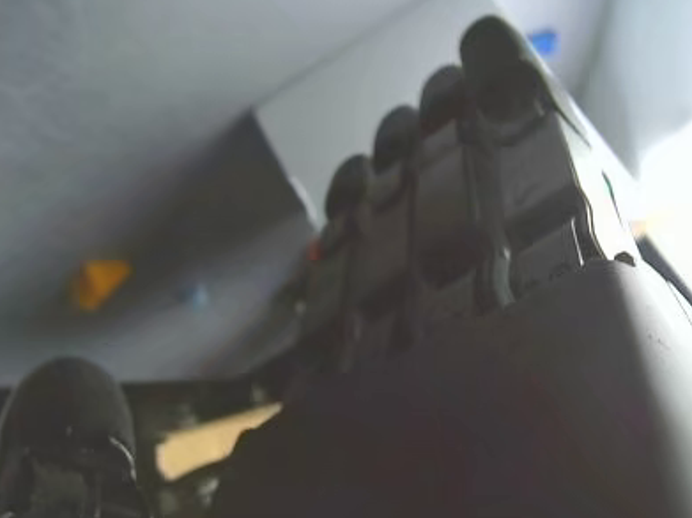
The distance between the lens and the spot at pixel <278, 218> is 47.7 centimeters.
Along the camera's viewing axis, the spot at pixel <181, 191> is 36.8 centimeters out.
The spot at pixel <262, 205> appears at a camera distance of 44.5 centimeters.
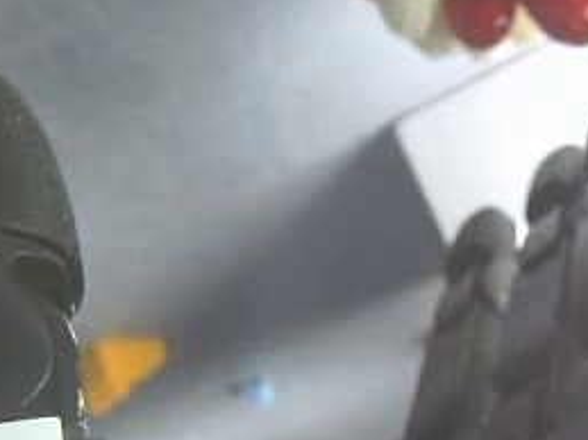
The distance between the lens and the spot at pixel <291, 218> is 30.2 centimeters.
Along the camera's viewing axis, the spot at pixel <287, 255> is 32.6 centimeters out.
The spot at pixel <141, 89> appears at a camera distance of 21.4 centimeters.
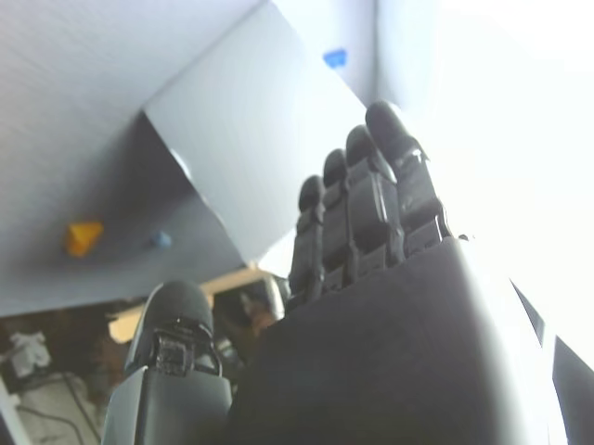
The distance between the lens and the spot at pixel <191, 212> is 46.0 centimeters.
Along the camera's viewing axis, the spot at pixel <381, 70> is 43.2 centimeters out.
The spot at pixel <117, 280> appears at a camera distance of 49.3 centimeters.
